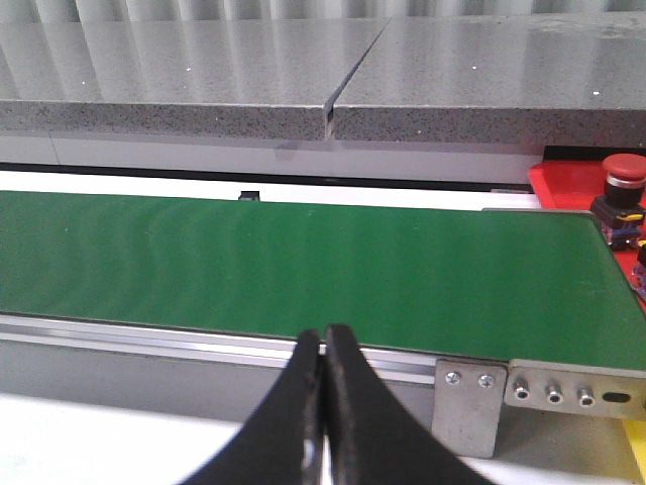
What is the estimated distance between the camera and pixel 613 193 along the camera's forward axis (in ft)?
1.344

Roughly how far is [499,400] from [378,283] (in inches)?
3.57

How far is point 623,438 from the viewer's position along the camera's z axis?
0.279 meters

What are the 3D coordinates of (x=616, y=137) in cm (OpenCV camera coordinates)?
(28.1, -8.8, 47.6)

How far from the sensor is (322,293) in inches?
11.57

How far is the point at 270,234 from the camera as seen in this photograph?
353 mm

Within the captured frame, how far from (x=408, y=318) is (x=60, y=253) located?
9.58 inches

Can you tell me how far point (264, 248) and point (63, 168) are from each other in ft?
1.446

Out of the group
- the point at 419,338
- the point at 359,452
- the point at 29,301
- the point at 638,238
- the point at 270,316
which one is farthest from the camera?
the point at 638,238

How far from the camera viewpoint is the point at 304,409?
0.080 m

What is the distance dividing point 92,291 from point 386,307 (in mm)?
179

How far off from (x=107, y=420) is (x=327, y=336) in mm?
259

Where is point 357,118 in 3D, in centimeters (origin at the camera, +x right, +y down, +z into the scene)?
(3.9, -11.6, 51.6)

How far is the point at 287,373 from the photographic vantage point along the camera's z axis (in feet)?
0.302

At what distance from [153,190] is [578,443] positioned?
0.487m

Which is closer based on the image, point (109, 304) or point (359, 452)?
point (359, 452)

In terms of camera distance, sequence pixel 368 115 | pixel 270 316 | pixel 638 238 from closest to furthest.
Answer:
pixel 270 316
pixel 638 238
pixel 368 115

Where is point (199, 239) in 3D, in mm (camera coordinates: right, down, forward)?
(-86, 6, 353)

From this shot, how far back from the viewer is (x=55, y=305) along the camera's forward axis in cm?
29.7

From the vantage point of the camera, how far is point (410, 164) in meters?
0.547

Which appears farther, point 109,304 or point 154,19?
point 154,19

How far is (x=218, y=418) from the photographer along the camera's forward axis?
305 mm

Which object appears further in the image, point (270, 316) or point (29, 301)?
point (29, 301)
